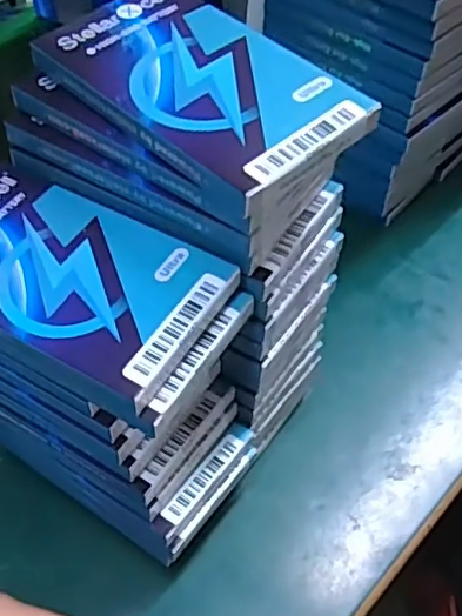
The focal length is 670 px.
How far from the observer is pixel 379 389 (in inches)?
17.65

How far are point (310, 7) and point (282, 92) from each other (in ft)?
0.781

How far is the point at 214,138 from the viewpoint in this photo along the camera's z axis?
0.898ft

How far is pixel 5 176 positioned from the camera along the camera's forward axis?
32.5 centimetres

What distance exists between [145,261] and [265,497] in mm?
175

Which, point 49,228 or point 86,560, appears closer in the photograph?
point 49,228

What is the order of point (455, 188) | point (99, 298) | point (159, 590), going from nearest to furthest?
point (99, 298) < point (159, 590) < point (455, 188)

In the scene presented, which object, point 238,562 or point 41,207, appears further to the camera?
point 238,562

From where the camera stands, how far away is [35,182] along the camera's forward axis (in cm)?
32.3

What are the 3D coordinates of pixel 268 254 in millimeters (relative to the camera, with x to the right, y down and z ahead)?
(16, -22, 304)

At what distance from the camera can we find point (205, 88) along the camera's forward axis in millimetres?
289

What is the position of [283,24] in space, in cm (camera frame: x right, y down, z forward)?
(3.7, -20.0, 52.1)

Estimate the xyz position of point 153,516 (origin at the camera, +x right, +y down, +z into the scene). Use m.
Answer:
(-0.038, 0.103, 0.320)

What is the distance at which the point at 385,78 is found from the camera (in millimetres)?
480

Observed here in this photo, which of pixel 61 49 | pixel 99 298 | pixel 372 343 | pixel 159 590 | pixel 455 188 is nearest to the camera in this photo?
pixel 99 298

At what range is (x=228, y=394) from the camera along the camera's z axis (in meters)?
0.346

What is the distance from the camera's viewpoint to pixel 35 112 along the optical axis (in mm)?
318

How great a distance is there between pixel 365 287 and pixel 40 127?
0.281 m

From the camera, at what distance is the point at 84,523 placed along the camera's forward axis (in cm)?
36.1

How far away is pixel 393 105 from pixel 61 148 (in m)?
0.259

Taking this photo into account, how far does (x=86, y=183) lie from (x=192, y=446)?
0.440 feet

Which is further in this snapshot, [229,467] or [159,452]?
[229,467]

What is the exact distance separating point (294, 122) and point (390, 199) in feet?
0.897
